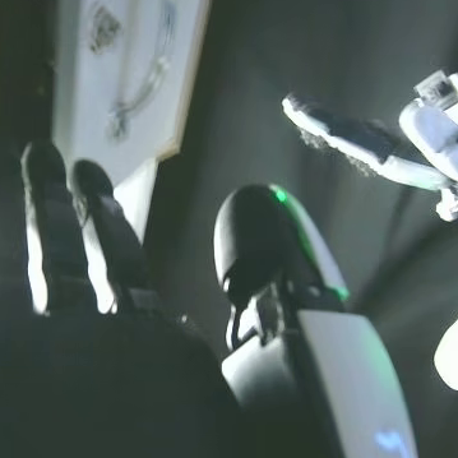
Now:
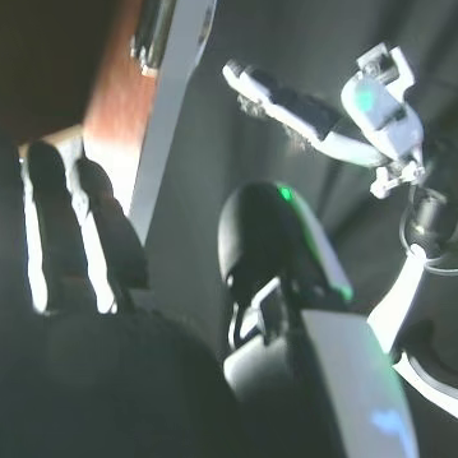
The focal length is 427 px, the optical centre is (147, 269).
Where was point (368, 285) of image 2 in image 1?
[443, 307]
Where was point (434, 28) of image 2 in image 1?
out of view
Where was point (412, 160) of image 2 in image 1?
out of view
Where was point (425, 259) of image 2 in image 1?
out of view
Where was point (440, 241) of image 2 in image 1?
out of view
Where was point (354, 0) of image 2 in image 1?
[428, 25]
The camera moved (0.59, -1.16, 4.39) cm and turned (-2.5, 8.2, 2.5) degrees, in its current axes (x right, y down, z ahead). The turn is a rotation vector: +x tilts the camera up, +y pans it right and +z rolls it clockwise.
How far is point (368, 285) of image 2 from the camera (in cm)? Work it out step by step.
Same point in image 1: (443, 307)
Lens distortion: too large to triangulate
Depth by eye ≈ 99.1 cm
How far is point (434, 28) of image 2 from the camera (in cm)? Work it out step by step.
Same point in image 1: out of view, so can't triangulate
Depth by eye ≈ 73.3 cm
